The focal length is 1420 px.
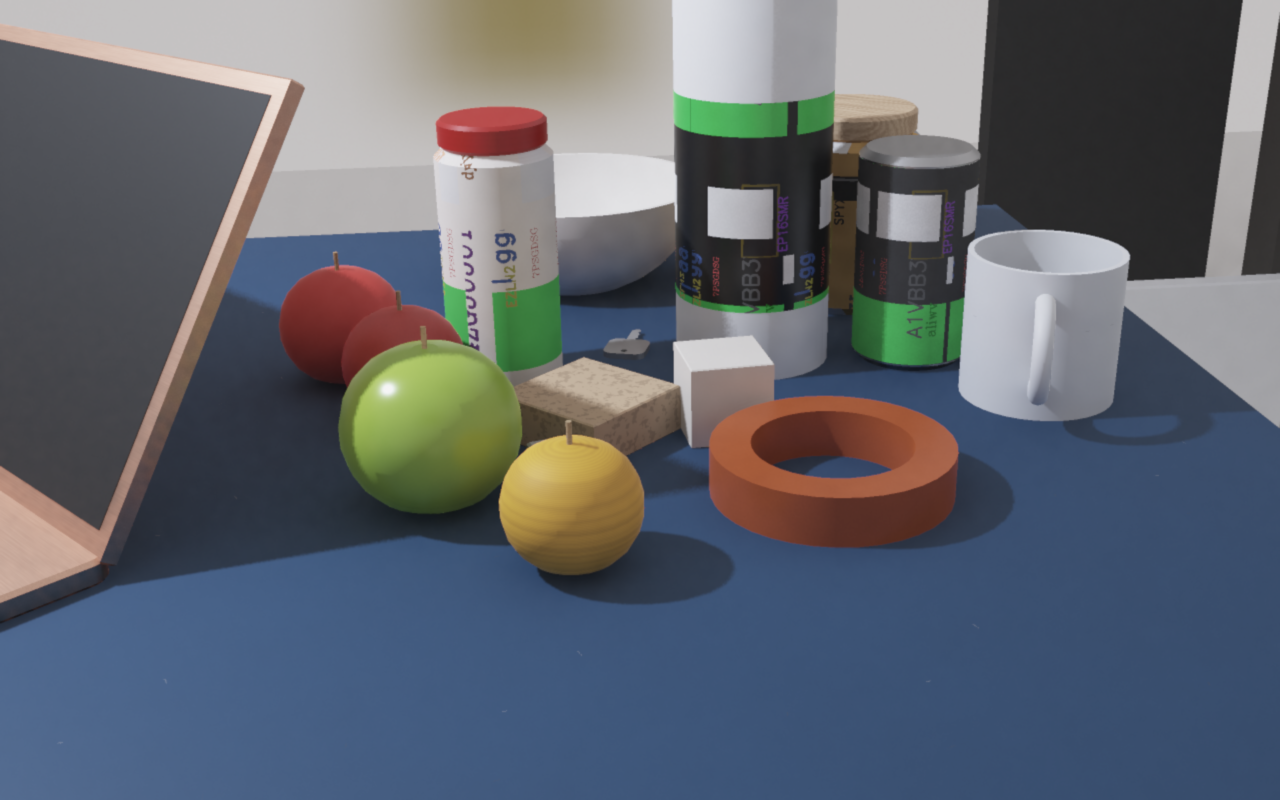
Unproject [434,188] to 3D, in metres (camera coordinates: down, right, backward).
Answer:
(-0.734, -0.713, -4.947)

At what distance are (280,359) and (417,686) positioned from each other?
1.211 feet

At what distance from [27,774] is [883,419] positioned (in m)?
0.400

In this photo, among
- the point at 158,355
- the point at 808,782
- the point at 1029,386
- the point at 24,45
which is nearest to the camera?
the point at 808,782

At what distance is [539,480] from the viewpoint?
57.4cm

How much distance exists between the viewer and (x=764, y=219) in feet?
2.501

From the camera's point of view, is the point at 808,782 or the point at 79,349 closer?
the point at 808,782

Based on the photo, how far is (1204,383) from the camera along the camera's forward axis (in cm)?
78.1

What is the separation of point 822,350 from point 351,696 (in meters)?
0.388

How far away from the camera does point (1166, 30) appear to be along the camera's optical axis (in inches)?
134.00

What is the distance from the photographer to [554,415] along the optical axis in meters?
0.699

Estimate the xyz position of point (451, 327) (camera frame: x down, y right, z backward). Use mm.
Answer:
(-38, -99, -745)

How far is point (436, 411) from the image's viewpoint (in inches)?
24.10

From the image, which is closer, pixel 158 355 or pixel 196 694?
pixel 196 694

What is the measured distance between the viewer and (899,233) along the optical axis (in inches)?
30.53

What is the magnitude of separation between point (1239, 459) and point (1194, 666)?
197 millimetres

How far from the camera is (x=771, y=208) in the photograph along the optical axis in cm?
76.0

